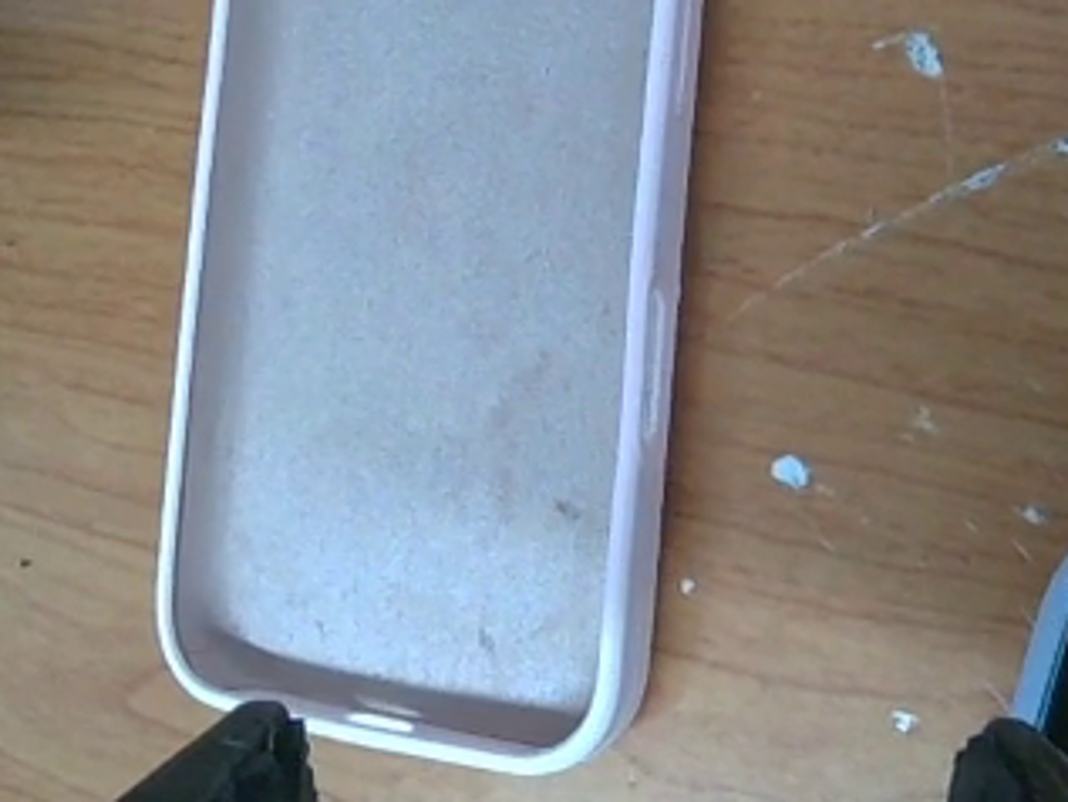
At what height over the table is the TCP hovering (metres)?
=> 0.075
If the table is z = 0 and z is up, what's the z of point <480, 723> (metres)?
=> 0.000
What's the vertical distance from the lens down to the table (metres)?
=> 0.166
